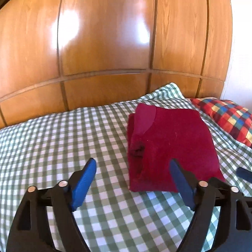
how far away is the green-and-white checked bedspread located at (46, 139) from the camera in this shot about 12.6 in
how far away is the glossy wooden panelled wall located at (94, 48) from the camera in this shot about 15.5 in
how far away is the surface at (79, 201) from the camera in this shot about 2.7 in
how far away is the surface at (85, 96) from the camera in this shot about 19.5 in
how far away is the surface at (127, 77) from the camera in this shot about 20.2 in
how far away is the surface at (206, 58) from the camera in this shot about 21.7 in
